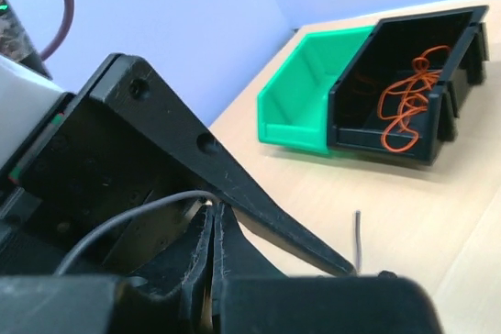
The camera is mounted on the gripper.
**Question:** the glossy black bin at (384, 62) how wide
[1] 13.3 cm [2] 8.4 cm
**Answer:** [1]

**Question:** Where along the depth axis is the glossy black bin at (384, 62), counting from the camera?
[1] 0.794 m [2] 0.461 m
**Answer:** [2]

